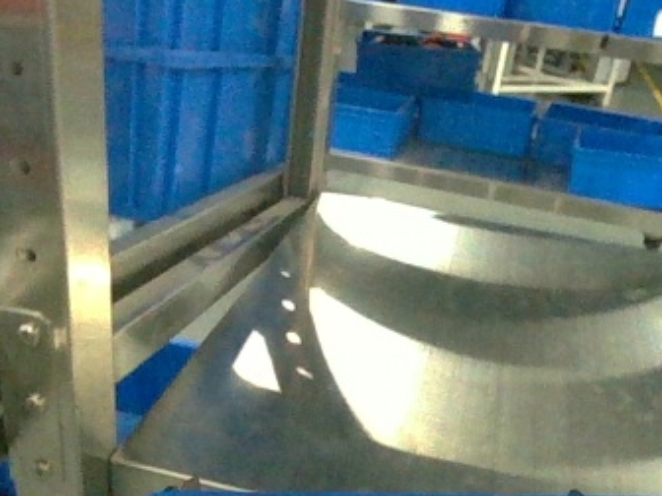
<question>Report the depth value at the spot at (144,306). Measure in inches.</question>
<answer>23.3 inches.</answer>
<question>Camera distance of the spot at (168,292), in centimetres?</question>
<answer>63.5 centimetres.</answer>
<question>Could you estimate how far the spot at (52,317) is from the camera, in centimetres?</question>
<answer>45.7 centimetres.</answer>
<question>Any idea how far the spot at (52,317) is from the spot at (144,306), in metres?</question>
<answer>0.137 metres.</answer>
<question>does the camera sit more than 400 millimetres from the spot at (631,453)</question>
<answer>Yes.</answer>
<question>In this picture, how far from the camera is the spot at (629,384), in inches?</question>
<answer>27.5 inches.</answer>
